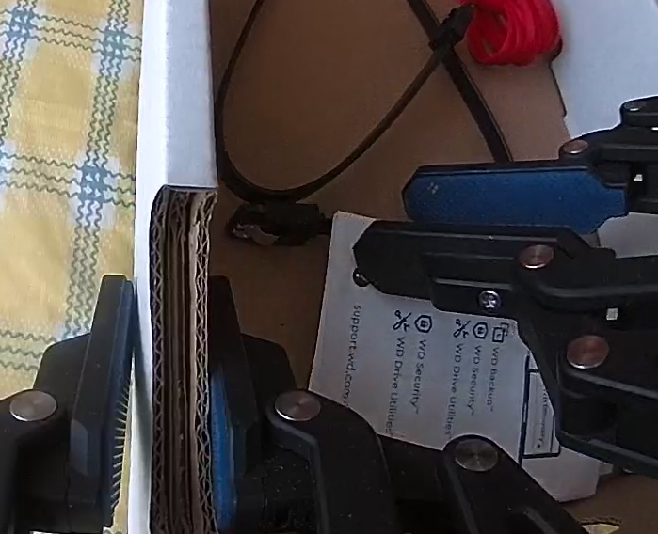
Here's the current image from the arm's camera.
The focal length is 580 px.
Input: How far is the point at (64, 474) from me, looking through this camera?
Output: 7.0 centimetres
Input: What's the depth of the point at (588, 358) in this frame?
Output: 8.3 centimetres
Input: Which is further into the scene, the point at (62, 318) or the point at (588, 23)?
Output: The point at (588, 23)
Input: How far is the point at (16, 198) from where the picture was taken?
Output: 13.4 centimetres
